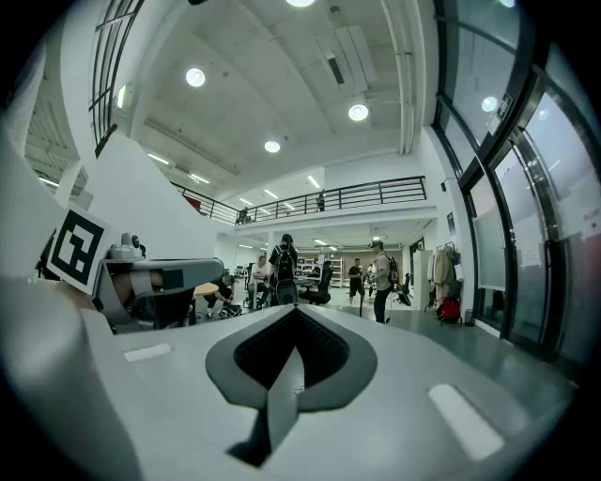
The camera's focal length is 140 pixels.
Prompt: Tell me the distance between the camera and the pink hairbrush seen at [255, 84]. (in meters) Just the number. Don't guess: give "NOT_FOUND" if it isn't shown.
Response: NOT_FOUND

Prompt: What's the depth to the railed balcony seen at [356, 195]? (in meters) Just the number. Don't guess: give "NOT_FOUND" if it isn't shown.
Response: 4.18

Prompt: Length of the straight line joining pixel [372, 216] and pixel [397, 201]? (in meters) Just the number.
Response: 0.93

Prompt: Check whether pixel [228, 313] lies at a greater depth than pixel [384, 161]. (Y/N)
Response: N

